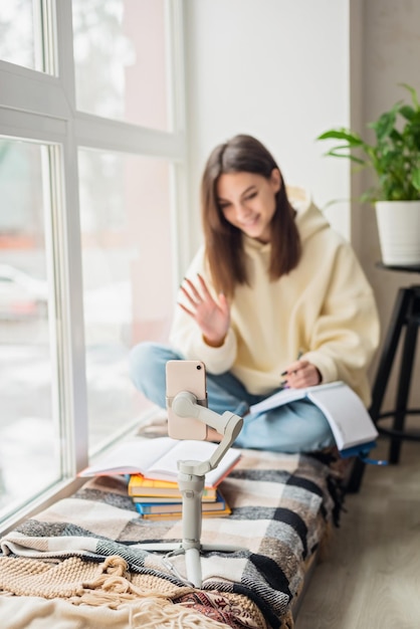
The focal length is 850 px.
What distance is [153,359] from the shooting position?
2.33 metres

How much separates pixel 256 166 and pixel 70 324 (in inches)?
27.1

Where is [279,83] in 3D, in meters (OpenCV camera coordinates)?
(0.22, -0.73, 2.71)

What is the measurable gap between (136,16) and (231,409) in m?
1.19

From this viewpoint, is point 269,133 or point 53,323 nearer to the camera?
point 53,323

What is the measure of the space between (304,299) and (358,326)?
0.16 metres

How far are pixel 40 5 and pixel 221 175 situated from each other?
2.16 feet

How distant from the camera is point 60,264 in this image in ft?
6.41

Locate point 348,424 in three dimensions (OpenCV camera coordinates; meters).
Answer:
(0.34, 0.27, 2.12)

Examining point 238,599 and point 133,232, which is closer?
point 238,599

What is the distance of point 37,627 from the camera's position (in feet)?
4.09

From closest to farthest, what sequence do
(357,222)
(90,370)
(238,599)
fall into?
(238,599)
(90,370)
(357,222)

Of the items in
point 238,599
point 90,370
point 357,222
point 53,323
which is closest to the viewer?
point 238,599

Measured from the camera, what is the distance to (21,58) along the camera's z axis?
1791 mm

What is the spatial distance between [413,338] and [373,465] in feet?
1.47

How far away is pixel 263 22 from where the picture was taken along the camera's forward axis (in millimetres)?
2684

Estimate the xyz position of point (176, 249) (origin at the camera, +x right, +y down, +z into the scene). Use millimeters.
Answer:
(-113, -217, 2855)

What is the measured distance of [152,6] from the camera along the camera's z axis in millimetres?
2637

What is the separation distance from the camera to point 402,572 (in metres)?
1.94

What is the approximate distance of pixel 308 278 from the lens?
7.91 feet

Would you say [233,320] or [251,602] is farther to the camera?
[233,320]

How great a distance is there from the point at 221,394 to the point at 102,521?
0.73m

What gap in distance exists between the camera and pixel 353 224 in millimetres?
2770
